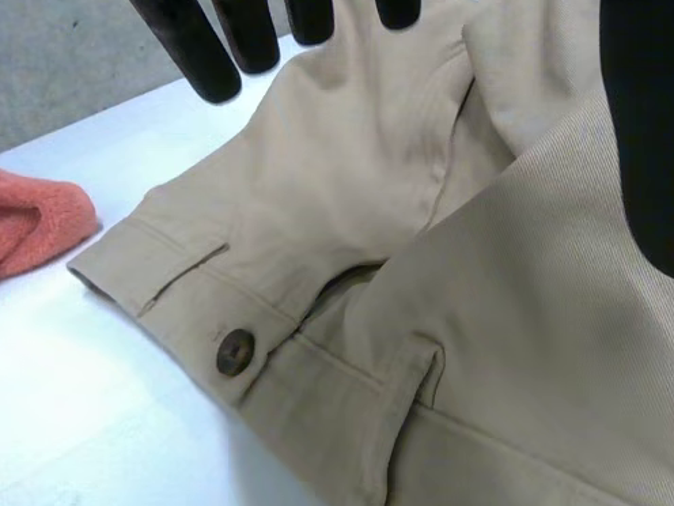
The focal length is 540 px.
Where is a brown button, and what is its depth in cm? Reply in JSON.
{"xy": [235, 351], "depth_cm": 23.3}
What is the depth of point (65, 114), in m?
0.637
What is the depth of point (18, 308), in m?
0.298
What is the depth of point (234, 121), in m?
0.478
